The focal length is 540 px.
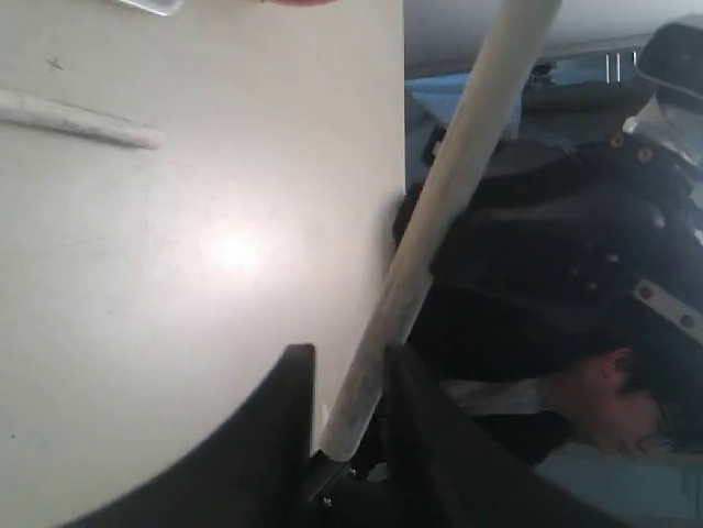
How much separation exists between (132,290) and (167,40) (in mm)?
160

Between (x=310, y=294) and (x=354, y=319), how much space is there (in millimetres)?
143

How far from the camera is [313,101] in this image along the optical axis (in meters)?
0.57

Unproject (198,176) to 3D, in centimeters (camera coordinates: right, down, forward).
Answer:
(-10.4, -4.3, 37.4)

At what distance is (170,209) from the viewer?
0.35 m

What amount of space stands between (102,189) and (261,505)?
0.26 meters

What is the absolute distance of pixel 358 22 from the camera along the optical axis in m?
0.71

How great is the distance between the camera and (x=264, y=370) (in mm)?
100

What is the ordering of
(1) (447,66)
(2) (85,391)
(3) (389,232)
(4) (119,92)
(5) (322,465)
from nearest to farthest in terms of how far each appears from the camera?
(2) (85,391) < (4) (119,92) < (5) (322,465) < (3) (389,232) < (1) (447,66)

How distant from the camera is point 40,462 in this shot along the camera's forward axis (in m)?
0.25

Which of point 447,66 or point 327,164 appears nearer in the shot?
point 327,164

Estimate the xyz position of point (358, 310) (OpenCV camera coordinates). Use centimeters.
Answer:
(1.2, 9.1, 68.9)

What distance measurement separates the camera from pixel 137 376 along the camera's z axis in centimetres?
31.6

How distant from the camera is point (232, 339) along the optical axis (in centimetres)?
41.0

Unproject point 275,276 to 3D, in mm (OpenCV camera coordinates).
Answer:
(-65, 33, 477)

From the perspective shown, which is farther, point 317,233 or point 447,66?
point 447,66

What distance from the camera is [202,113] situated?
38.1 centimetres

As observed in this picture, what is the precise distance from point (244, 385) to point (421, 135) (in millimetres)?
1647

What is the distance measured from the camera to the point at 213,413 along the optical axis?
38.6cm

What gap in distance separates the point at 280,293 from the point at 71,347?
228 millimetres

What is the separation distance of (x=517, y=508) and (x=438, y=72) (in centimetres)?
150.5

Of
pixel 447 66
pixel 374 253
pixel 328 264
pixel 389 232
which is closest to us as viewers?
pixel 328 264

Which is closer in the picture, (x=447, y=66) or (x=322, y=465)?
(x=322, y=465)
